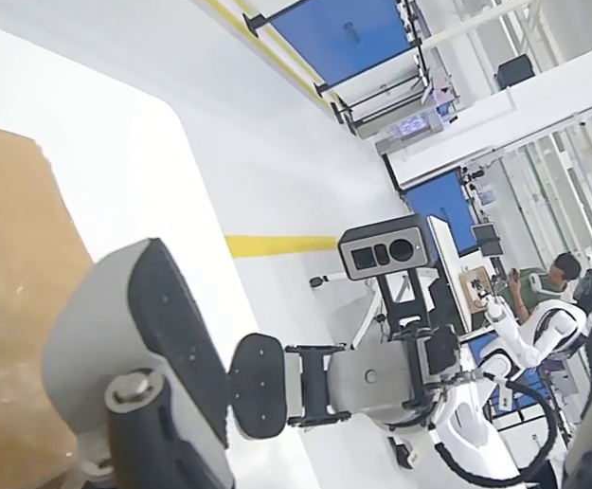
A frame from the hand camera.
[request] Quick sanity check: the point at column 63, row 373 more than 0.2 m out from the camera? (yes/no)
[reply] no
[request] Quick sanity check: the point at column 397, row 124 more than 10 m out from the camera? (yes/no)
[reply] no
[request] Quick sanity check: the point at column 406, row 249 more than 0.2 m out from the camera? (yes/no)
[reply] yes
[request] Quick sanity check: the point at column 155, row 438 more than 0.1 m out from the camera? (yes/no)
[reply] no
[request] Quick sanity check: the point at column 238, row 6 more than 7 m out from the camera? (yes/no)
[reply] no
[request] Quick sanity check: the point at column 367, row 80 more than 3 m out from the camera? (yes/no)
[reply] yes
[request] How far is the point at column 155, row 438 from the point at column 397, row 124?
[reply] 5.89 m
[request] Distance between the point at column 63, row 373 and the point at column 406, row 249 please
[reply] 0.26 m
